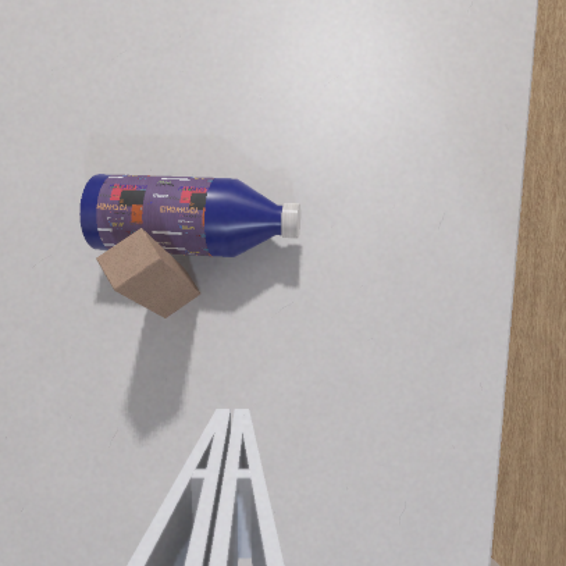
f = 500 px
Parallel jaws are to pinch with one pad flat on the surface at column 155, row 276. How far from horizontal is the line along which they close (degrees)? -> roughly 0 deg
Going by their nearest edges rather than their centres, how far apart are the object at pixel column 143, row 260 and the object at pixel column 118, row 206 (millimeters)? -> roughly 5 millimetres
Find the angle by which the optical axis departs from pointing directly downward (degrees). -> roughly 16 deg
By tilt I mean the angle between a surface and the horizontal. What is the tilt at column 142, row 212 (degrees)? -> roughly 18 deg
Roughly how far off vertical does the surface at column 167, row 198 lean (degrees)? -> roughly 86 deg
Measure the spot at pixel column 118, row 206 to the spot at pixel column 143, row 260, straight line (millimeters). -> roughly 86 millimetres
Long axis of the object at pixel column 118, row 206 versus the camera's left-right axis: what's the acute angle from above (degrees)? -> roughly 5 deg
